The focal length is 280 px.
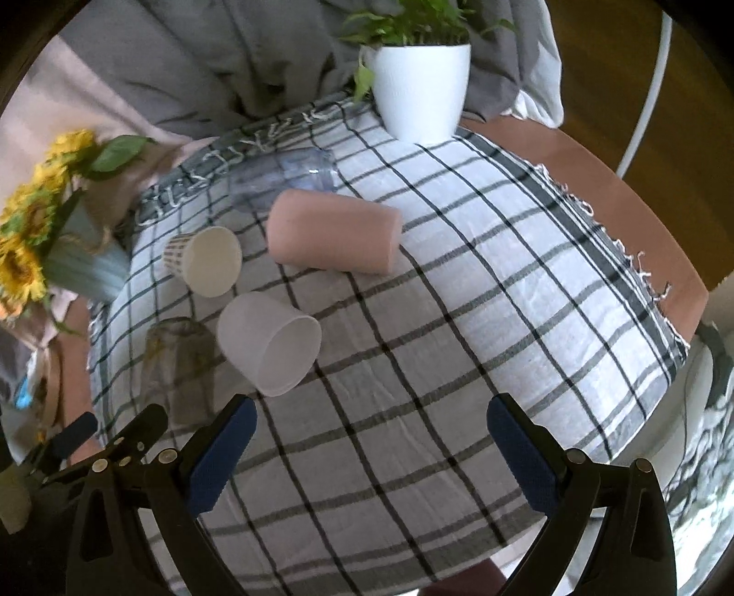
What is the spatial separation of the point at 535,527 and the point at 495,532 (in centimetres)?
3.6

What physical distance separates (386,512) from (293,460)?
84 mm

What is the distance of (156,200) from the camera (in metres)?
0.36

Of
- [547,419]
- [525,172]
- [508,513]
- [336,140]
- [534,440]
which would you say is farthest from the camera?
[336,140]

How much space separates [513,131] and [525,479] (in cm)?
48.5

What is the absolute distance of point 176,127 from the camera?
334 millimetres

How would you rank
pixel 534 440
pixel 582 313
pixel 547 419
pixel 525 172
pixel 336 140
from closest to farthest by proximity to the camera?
pixel 534 440, pixel 547 419, pixel 582 313, pixel 525 172, pixel 336 140

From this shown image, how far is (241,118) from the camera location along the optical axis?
34.9 centimetres

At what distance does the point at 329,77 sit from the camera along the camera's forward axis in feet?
1.15

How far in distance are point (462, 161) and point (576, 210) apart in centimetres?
15.9

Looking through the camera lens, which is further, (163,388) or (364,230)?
(163,388)

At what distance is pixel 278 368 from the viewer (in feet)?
0.68

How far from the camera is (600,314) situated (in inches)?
8.17

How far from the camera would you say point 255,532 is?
17.4 centimetres

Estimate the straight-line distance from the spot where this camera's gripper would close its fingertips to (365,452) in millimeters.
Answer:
96

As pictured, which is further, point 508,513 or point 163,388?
point 163,388

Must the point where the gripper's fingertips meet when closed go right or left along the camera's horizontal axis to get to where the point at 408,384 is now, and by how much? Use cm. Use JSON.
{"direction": "right", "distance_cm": 2.8}

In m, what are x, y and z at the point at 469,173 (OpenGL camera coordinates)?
(0.121, 0.174, -0.302)

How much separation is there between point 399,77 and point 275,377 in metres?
0.34

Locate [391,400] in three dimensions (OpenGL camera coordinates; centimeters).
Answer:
(1.6, -6.6, -21.1)

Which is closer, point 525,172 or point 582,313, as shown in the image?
point 582,313

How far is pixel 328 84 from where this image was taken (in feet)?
1.17

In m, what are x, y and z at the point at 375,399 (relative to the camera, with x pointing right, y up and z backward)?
(0.003, -0.065, -0.213)

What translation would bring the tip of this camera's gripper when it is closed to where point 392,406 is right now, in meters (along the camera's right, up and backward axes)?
(0.015, -0.034, -0.079)

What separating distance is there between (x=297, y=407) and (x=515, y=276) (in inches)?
8.91

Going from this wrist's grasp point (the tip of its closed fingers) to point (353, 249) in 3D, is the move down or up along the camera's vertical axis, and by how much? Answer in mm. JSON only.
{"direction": "up", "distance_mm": 89}

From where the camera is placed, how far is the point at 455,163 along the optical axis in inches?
12.32
